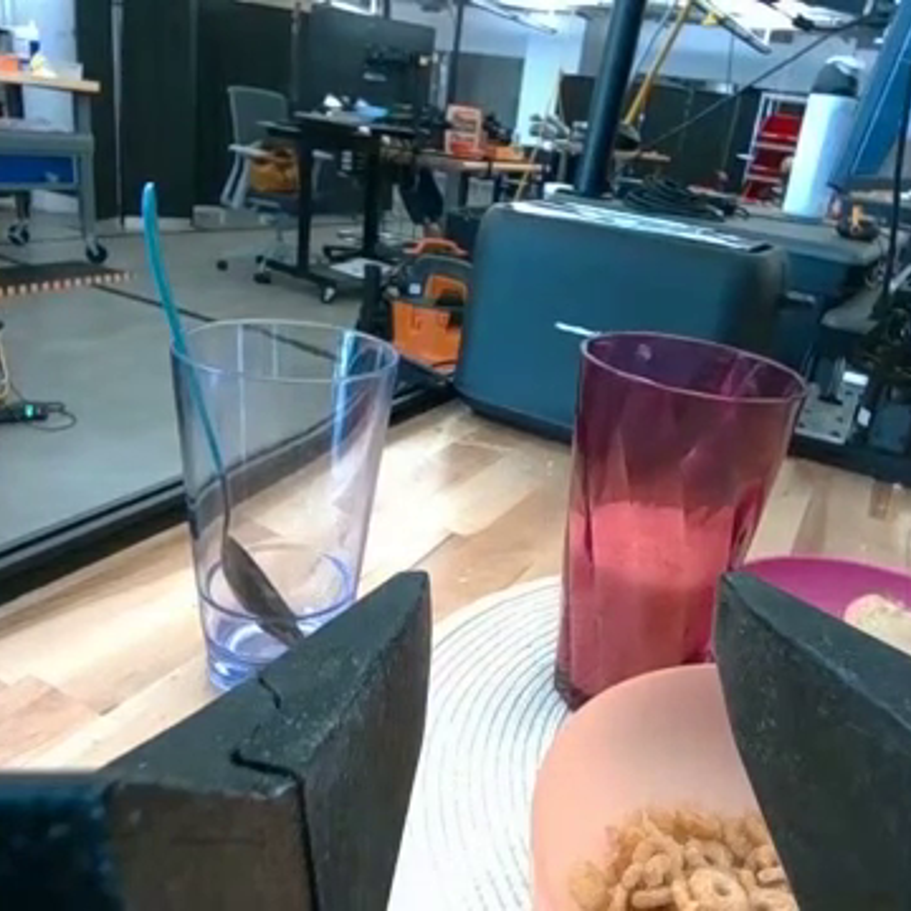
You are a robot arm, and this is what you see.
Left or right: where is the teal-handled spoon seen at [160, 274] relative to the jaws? left
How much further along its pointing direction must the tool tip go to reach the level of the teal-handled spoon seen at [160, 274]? roughly 20.5 cm
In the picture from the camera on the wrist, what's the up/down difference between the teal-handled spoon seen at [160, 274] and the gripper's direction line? up 1.9 cm
